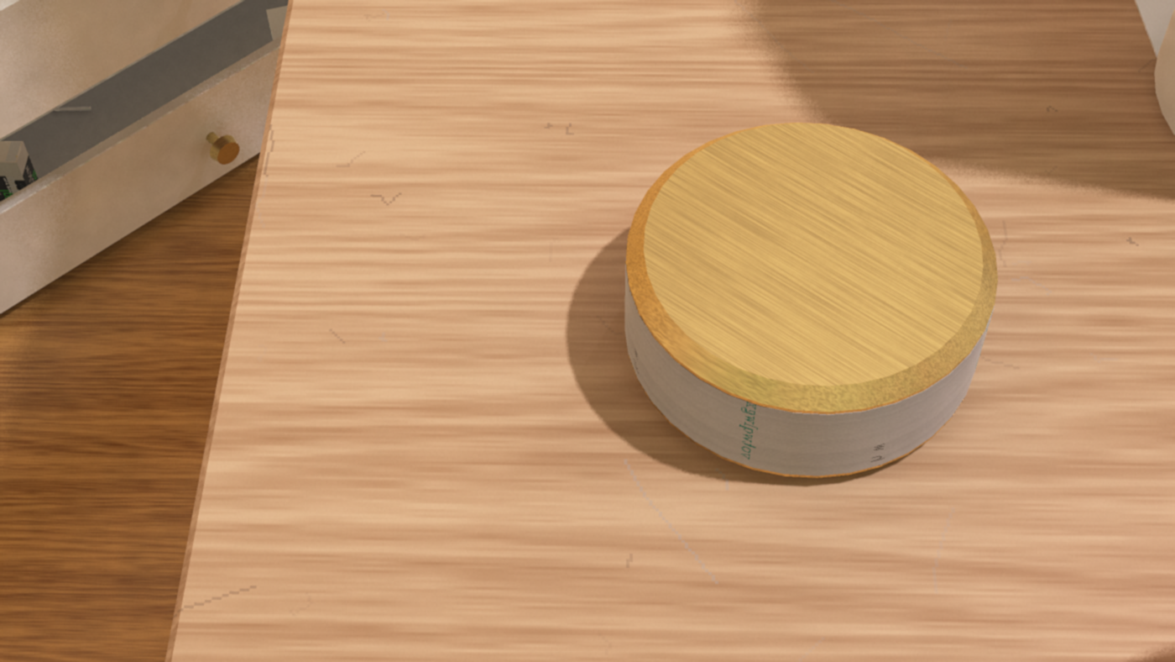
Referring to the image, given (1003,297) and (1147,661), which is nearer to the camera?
(1147,661)

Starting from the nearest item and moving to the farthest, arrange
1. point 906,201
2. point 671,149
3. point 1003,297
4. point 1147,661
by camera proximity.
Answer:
point 1147,661, point 906,201, point 1003,297, point 671,149

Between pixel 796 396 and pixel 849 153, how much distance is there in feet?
0.232

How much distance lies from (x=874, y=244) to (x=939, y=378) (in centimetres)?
3.7

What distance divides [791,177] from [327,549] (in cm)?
13.7

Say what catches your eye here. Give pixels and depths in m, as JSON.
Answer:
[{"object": "can", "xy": [806, 298], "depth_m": 0.376}]

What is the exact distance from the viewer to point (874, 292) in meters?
0.376

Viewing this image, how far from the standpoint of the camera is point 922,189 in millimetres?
394

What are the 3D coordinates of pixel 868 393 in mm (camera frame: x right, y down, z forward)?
(60, 13, 363)

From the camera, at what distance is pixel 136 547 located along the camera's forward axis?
4.458 ft

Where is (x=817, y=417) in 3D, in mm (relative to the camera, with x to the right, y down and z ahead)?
(50, 19, 364)

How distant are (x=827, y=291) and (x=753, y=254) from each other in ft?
0.063

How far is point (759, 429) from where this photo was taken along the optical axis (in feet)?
1.220

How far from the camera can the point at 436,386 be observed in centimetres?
40.5

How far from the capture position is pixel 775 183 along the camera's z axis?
0.396 meters

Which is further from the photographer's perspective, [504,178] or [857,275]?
[504,178]

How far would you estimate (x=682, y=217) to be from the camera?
390 millimetres

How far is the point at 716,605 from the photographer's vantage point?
0.370 m
